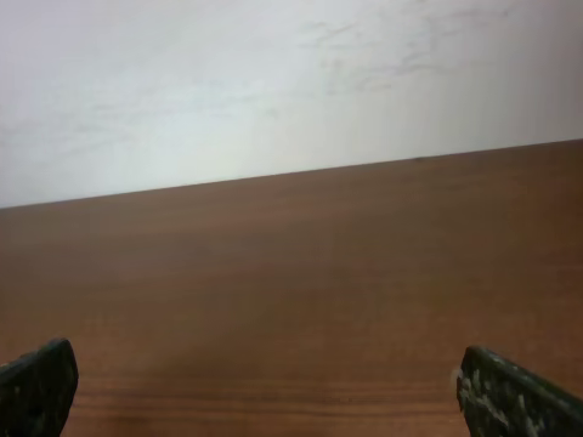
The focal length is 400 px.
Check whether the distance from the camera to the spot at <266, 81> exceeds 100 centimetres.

no

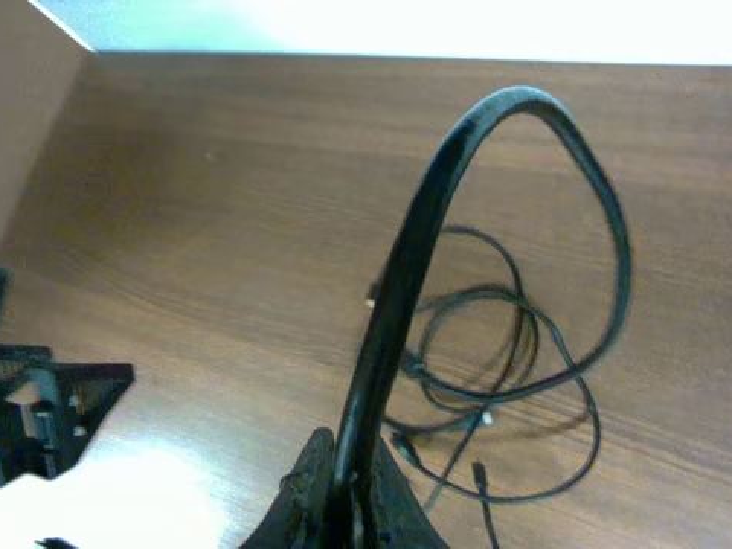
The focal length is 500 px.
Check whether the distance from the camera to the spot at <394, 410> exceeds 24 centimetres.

yes

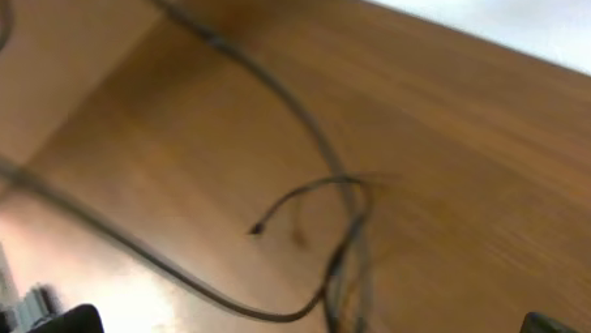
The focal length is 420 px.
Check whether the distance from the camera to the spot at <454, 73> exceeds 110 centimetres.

no

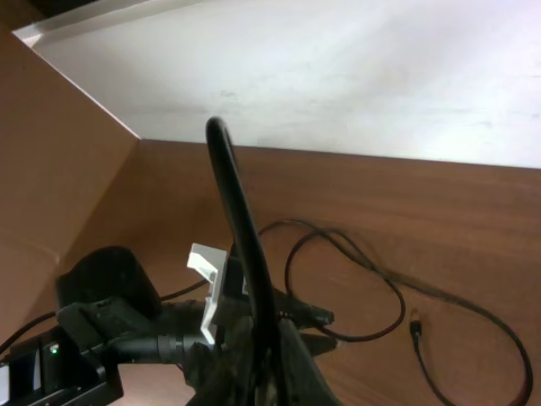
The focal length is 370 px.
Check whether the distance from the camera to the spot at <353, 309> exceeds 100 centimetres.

no

